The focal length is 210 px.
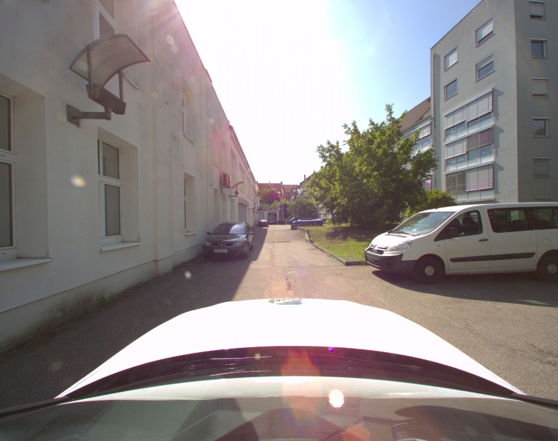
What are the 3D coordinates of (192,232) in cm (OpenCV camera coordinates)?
(-371, 54, 860)

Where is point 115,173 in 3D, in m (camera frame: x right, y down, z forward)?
(-4.02, -1.08, 5.00)

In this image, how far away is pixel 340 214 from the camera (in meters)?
15.7

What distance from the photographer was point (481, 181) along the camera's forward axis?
1866 centimetres

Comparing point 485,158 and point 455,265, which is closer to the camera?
point 455,265

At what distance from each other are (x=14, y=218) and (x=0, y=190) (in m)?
0.48

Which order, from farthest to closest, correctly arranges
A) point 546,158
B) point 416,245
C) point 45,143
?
point 546,158
point 416,245
point 45,143

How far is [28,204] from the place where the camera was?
2977mm

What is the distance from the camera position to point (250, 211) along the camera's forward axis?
32884 millimetres

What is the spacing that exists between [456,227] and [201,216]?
9.30 meters

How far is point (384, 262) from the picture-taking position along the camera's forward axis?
5.24 meters

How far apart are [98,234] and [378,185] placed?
13111mm

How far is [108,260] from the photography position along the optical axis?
4.05 meters

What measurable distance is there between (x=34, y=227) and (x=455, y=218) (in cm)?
800

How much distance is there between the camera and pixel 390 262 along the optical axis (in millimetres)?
5083

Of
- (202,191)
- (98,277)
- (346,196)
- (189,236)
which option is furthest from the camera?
(346,196)

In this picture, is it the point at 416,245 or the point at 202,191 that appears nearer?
the point at 416,245

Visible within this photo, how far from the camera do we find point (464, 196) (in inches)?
799

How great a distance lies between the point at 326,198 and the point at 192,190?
11570mm

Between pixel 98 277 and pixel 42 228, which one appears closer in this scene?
pixel 42 228

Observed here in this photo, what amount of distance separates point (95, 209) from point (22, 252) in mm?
1059

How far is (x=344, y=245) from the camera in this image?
1046 cm

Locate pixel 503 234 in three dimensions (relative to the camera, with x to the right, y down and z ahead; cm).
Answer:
(529, 35, 501)
